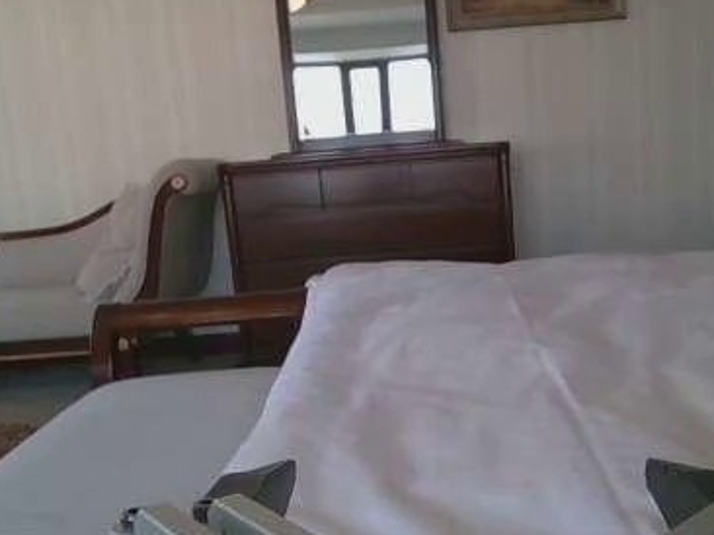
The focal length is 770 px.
Calculate the distance from the spot at (556, 14) to the spot at (523, 463). Report lengths in cm. A rough figure will do. -> 312 centimetres
What depth does the camera see the spot at (123, 422) at in cm? A rough figure will do. -> 131 centimetres
How far is the spot at (404, 377) from where the picture was taken in cm? A rough figure will do. -> 81 centimetres
Work out how far the spot at (6, 291) is from the camera's viewpoint. Report lengths in cm. A rough figure will do. -> 331 centimetres
Could you work out the distance between the spot at (404, 377) and the spot at (393, 403) in cm? A rough figure will do. -> 9 centimetres
quick q: the spot at (556, 14) under 500 centimetres from the cam? -> yes
